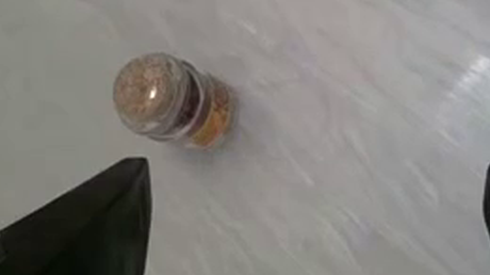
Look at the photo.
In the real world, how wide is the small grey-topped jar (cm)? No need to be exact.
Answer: 4
